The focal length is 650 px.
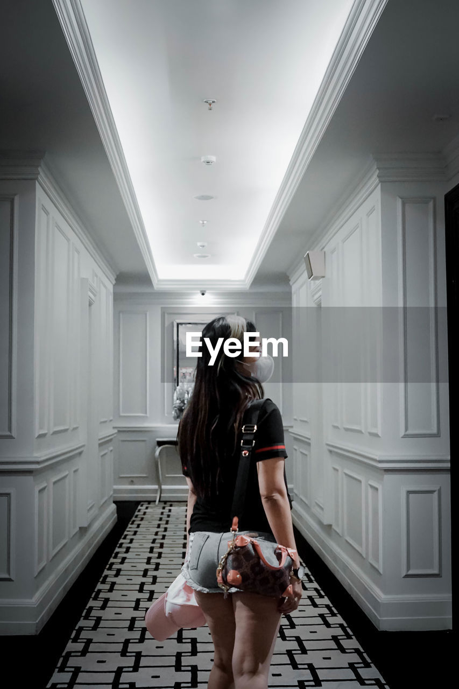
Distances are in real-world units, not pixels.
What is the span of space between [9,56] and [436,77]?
1.71 m

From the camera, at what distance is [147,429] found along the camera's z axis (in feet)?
26.1

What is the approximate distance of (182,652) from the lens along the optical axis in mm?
3045

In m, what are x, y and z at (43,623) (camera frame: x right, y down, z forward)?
(-0.99, 1.47, 3.42)

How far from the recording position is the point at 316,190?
415 cm

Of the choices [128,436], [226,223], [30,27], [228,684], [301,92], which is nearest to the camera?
[228,684]

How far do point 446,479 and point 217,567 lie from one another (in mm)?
2216

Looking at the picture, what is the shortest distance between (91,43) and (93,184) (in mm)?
1418

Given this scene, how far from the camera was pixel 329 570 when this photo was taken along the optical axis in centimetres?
464

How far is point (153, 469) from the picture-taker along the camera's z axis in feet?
26.0

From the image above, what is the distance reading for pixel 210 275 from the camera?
816 centimetres

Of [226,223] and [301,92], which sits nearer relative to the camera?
[301,92]

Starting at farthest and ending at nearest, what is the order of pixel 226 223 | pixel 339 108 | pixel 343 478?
pixel 226 223 → pixel 343 478 → pixel 339 108

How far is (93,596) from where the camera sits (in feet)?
13.0

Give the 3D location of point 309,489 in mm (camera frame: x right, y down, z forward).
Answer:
(713, 1284, 5746)

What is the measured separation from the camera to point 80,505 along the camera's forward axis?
4672mm

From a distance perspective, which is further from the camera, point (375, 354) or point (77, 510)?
point (77, 510)

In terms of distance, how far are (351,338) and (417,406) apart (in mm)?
897

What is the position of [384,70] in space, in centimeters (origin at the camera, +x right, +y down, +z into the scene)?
(63, -111, 261)

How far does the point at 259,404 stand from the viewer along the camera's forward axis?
1.64 metres

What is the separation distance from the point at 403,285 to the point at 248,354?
6.67 feet

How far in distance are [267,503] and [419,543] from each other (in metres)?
2.16

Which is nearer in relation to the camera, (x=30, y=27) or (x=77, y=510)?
(x=30, y=27)
